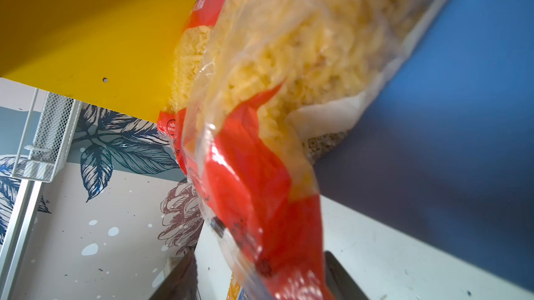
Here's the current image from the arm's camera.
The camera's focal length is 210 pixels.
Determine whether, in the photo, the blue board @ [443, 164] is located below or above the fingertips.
Above.
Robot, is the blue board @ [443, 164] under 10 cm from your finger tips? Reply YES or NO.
YES.
